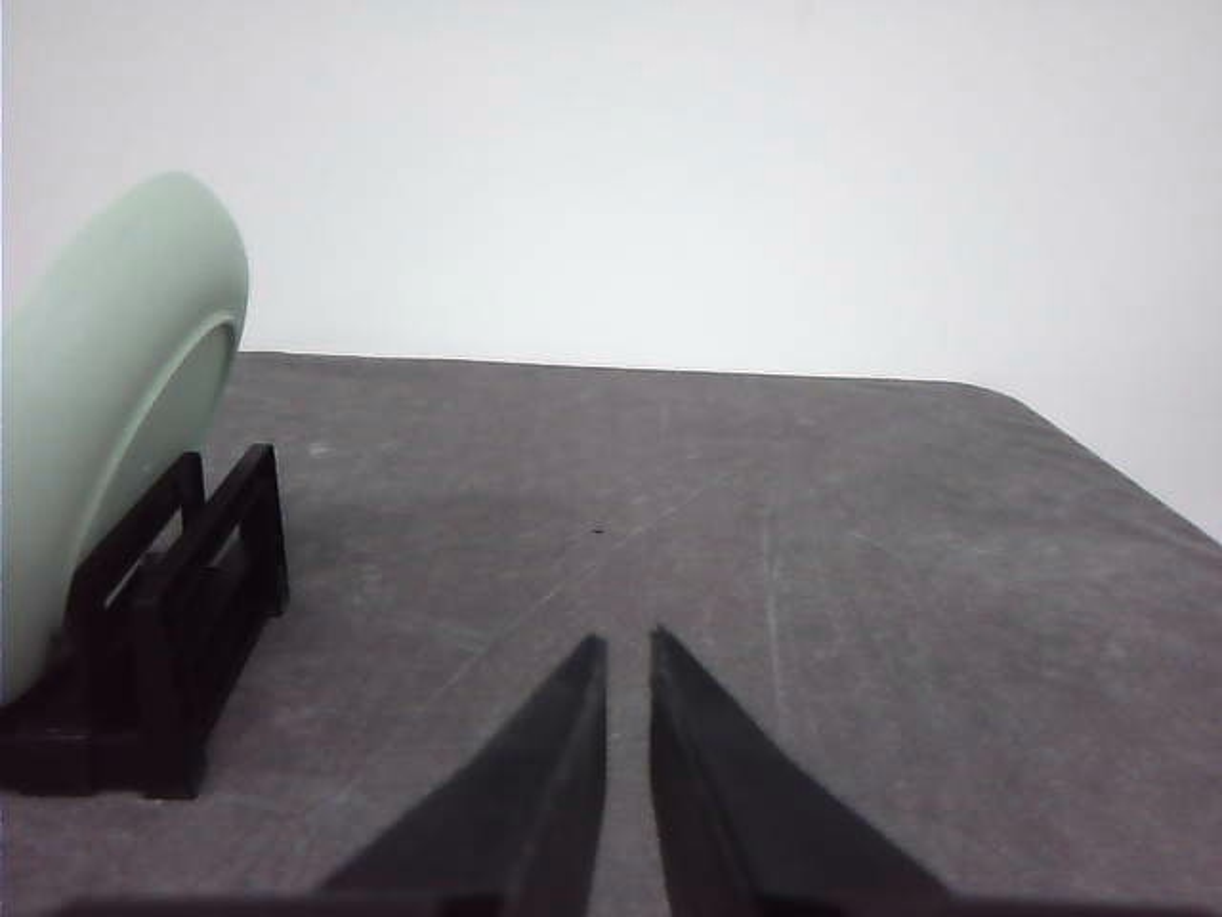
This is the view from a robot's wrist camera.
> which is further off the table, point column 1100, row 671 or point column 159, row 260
Point column 159, row 260.
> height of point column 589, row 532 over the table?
0.0cm.
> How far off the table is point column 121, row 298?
16.4cm.
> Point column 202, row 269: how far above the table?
16.4cm.
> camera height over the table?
23.1cm.
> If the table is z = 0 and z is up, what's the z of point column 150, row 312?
15.8cm.
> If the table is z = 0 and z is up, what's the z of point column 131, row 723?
2.1cm.
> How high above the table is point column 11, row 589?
9.3cm.
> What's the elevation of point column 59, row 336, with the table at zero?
15.8cm.
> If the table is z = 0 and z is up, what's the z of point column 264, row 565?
2.6cm.
